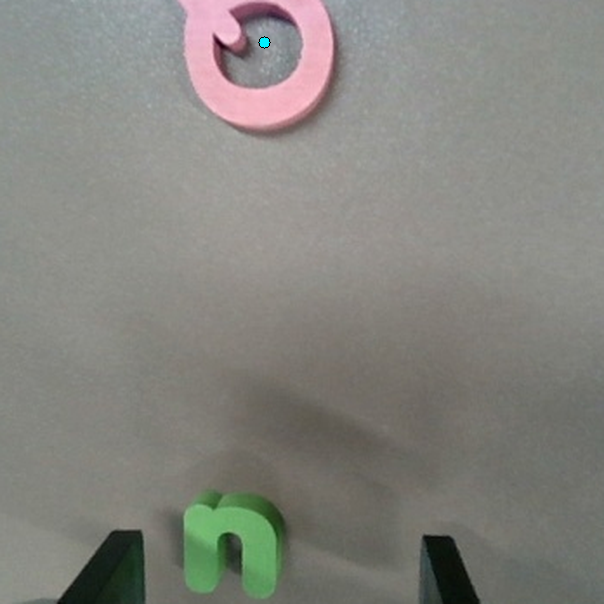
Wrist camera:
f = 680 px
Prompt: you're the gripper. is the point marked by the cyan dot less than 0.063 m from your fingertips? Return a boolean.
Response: false

